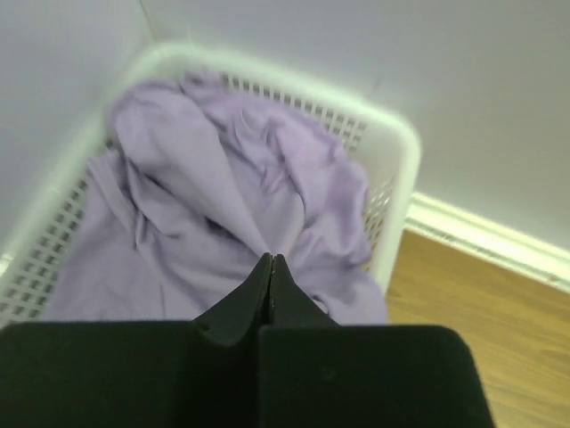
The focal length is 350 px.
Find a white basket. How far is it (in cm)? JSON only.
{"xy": [380, 140], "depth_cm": 31.3}
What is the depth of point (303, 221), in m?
0.294
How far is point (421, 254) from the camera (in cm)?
37.2
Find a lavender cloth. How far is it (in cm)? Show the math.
Position in the image: (220, 177)
Edge pixels: (87, 197), (365, 200)
Span in pixels = sqrt((365 - 87)^2 + (200 - 197)^2) = 278 px
Real span ≈ 23.1 cm
Distance from the camera = focal length * real span / span in pixels = 350 * 23.1 / 278 = 29.1 cm
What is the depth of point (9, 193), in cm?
24.2
